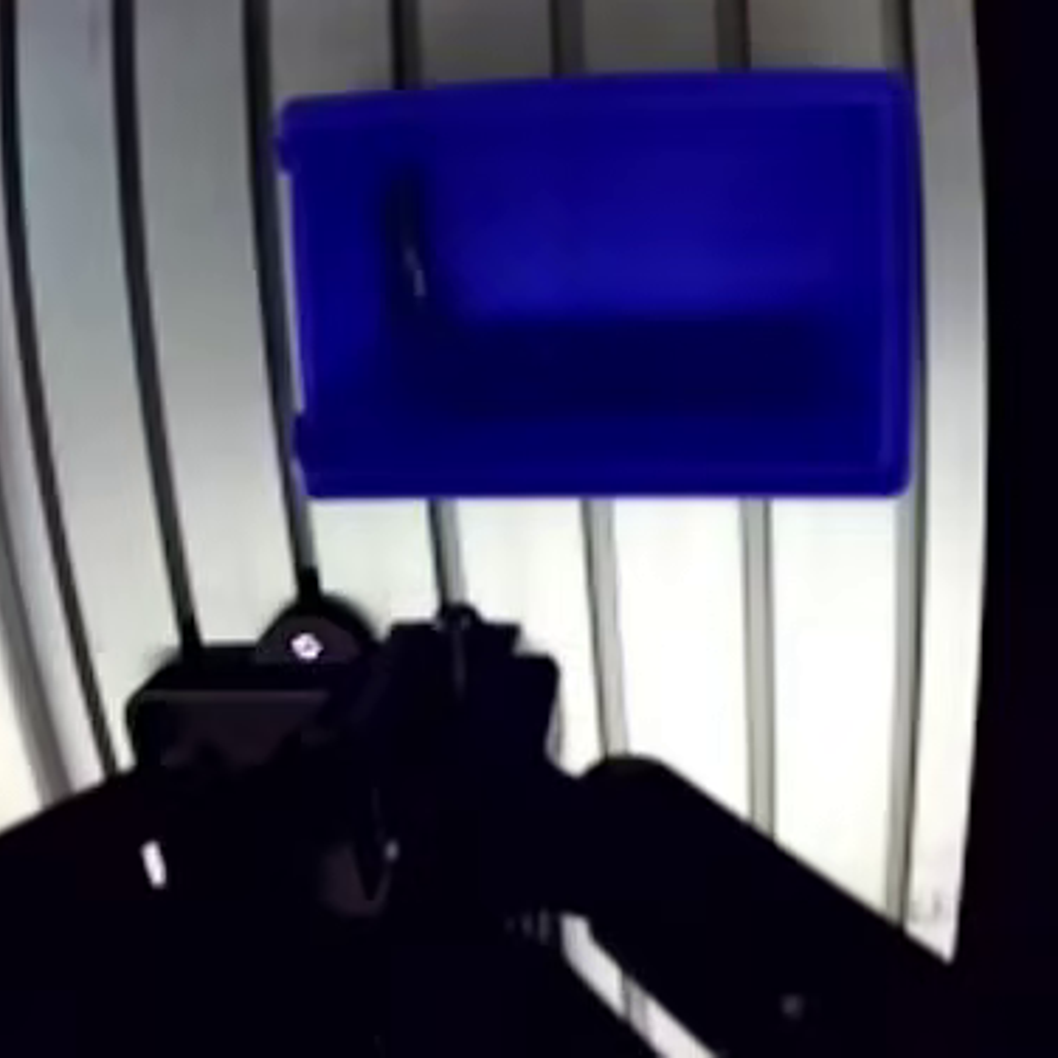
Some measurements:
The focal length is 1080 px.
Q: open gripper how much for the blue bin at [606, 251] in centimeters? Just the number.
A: 10.1
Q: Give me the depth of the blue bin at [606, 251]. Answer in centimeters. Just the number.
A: 31.5
